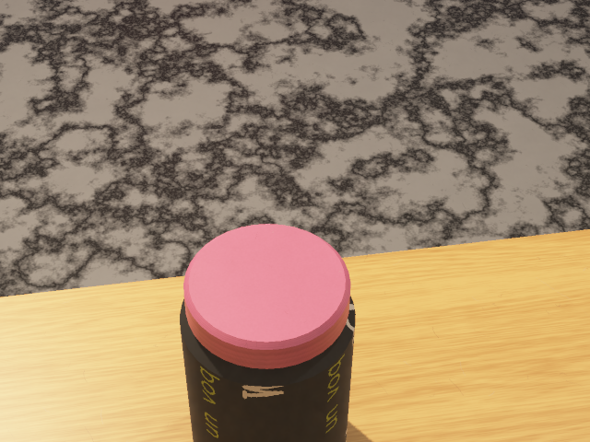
The camera depth at the jar at pixel (x=267, y=337) is 35.9 centimeters.
As the crow flies, the jar at pixel (x=267, y=337) to the point at (x=208, y=401) is 4.7 centimeters.
Seen from the camera, the point at (x=95, y=312) lies at a depth of 50.7 centimeters.
Of the point at (x=148, y=11) and the point at (x=362, y=424), the one farther from the camera is the point at (x=148, y=11).
Of the two, the point at (x=208, y=401) and the point at (x=24, y=238), the farther is the point at (x=24, y=238).
Between the point at (x=24, y=238) and the point at (x=333, y=263), the distance is 107.2 centimeters.
The distance from the camera to the point at (x=225, y=360) is 36.8 centimeters.
The range from the camera to the point at (x=333, y=263) is 38.3 centimeters.
